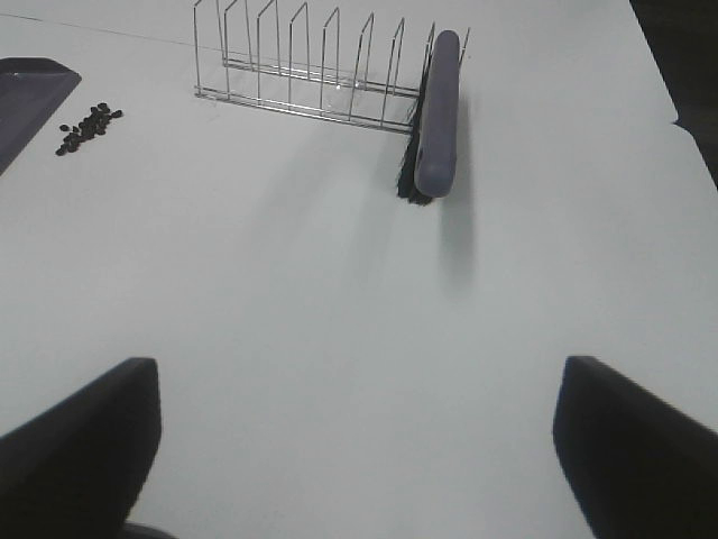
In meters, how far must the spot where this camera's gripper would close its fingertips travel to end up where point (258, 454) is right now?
0.287

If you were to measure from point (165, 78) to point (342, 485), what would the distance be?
539 mm

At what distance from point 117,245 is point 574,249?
42.2cm

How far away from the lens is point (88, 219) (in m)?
0.515

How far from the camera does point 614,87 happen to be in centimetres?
77.0

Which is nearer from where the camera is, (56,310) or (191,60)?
(56,310)

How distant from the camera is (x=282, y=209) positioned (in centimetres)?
54.8

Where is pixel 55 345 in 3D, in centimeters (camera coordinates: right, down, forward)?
(-22.6, 7.1, 42.3)

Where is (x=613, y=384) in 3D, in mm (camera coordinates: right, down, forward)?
(46, 24, 103)

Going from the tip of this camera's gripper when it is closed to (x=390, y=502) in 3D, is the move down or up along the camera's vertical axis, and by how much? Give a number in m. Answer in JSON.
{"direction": "down", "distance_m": 0.131}

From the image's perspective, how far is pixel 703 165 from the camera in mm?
656

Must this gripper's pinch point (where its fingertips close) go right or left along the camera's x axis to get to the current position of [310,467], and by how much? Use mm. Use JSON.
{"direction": "left", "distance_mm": 33}

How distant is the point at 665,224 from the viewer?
1.896ft

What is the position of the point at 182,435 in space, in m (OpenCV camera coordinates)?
(-0.120, 0.125, 0.383)

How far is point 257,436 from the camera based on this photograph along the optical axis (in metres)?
0.387

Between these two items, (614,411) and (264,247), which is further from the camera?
(264,247)

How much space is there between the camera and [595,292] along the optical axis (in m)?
0.504

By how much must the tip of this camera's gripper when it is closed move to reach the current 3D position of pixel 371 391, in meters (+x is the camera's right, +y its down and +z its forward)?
(0.009, 0.074, 0.297)

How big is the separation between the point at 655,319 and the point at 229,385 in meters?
0.360

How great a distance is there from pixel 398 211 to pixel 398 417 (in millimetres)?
222

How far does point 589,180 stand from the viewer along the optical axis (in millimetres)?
619

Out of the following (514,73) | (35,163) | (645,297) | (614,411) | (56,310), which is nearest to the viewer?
(614,411)

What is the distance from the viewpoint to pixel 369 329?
456 millimetres

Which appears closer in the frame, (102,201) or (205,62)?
(102,201)

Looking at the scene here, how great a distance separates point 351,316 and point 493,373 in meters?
0.121

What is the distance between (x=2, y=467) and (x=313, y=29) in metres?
0.816

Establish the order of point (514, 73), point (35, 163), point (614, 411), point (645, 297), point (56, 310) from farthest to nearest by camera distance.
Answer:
point (514, 73) → point (35, 163) → point (645, 297) → point (56, 310) → point (614, 411)
